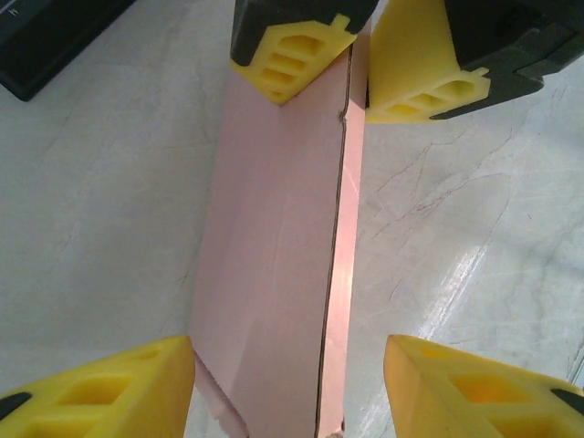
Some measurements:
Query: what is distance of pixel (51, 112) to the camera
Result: Approximately 0.245 m.
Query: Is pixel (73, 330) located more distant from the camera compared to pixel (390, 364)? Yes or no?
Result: yes
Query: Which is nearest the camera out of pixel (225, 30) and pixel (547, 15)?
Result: Looks like pixel (547, 15).
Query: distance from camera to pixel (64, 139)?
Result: Looks like 0.243 m.
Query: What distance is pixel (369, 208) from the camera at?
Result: That's 0.249 m.
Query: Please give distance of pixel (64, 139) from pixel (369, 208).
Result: Just about 0.215 m.
